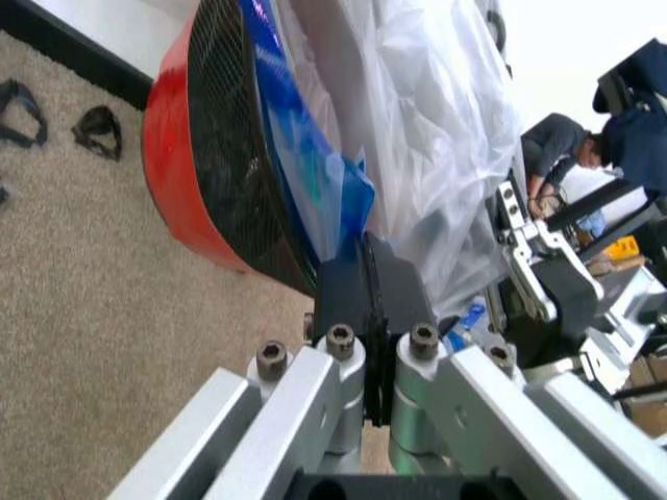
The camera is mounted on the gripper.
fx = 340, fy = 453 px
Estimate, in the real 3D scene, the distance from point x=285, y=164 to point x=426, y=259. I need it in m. roughly 0.083 m
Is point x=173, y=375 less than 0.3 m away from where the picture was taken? no
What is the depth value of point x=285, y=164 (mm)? roughly 135 mm
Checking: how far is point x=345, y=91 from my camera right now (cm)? roughly 14.9 cm
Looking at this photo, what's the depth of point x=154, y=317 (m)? roughly 0.433 m
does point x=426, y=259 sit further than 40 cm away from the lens no
